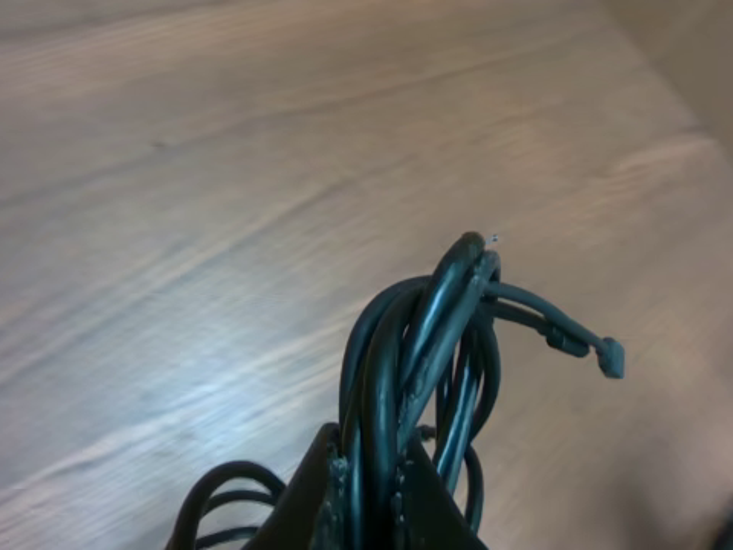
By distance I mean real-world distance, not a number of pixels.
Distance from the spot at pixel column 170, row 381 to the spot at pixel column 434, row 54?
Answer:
0.502 metres
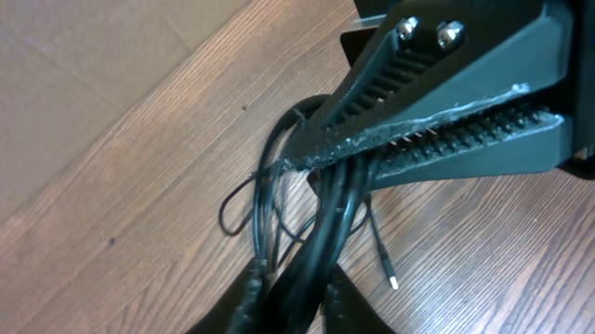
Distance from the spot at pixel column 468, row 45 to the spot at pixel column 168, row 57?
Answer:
0.500 metres
